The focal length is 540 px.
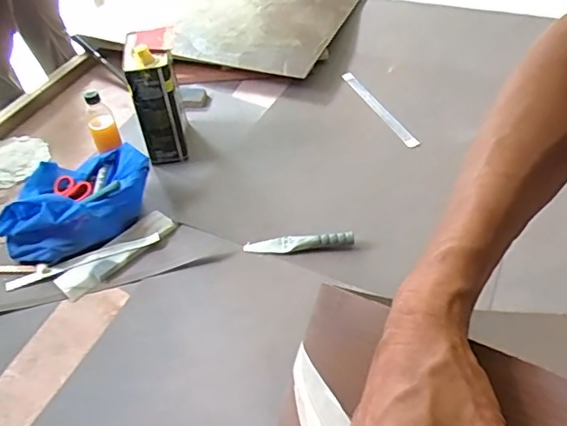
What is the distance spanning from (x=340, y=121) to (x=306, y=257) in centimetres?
46.9

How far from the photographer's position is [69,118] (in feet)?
4.345

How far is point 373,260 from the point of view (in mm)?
988

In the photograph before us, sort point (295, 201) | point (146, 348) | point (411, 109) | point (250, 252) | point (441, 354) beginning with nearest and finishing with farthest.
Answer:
point (441, 354)
point (146, 348)
point (250, 252)
point (295, 201)
point (411, 109)

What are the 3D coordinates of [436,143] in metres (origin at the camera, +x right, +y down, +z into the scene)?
(0.353, -0.159, 1.239)

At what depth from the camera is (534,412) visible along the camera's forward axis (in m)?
0.252

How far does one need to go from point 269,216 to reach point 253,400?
0.431 m

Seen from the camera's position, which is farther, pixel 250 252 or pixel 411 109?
pixel 411 109

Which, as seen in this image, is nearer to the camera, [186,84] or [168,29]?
[168,29]

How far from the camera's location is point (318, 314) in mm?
497

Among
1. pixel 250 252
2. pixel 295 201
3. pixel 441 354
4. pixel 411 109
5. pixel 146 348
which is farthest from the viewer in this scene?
pixel 411 109

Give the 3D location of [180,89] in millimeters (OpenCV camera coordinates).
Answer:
(-260, -311, 1351)

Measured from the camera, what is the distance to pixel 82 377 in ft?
2.797

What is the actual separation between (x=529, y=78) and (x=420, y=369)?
8.28 inches

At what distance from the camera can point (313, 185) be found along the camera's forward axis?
3.955 ft

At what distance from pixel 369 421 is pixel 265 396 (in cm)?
60.2

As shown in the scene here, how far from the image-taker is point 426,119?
132.1 cm

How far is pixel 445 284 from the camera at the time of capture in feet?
0.901

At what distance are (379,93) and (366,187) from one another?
13.10 inches

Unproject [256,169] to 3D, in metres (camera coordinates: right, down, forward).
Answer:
(-0.062, -0.101, 1.232)

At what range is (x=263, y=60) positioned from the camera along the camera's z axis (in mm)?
1382

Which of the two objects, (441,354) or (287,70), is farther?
(287,70)

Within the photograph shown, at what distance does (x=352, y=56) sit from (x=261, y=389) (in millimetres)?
973
